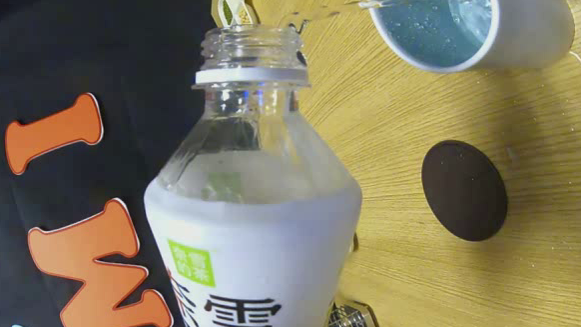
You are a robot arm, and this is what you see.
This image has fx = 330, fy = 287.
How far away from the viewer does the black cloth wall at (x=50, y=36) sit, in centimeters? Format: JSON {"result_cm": 71.7}
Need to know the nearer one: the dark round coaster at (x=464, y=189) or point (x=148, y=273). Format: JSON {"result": "dark round coaster at (x=464, y=189)"}
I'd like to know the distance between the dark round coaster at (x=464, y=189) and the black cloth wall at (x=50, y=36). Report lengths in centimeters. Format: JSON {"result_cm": 108.2}
